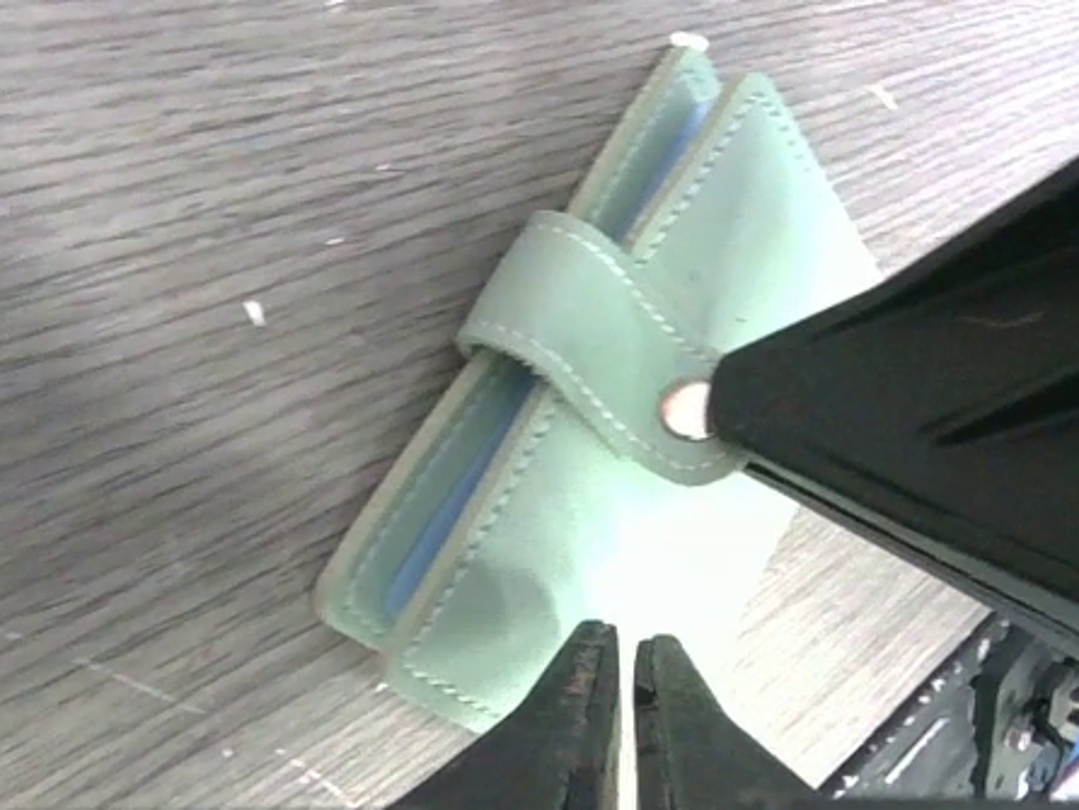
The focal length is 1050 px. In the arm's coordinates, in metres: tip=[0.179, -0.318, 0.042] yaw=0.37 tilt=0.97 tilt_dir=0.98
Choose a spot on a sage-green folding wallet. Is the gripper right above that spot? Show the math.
Sage-green folding wallet: at (550, 521)
Going straight down, the gripper lands at: (484, 590)
Offset right in the image ~ -0.003 m
Offset up in the image ~ 0.017 m
Image right, in the arm's axes = (cos(yaw), sin(yaw)) = (cos(0.37), sin(0.37)) = (0.932, 0.362)
Image up, in the arm's axes = (-sin(yaw), cos(yaw)) = (-0.362, 0.932)
Move = offset right * image right + offset up * image up = -0.003 * (0.932, 0.362) + 0.017 * (-0.362, 0.932) = (-0.009, 0.015) m
Goal = tip + move = (0.179, -0.318) + (-0.009, 0.015) = (0.170, -0.303) m
Length of the move = sqrt((-0.009)**2 + 0.015**2) = 0.017 m
Lined up (within 0.02 m)? 0.017 < 0.02, so yes
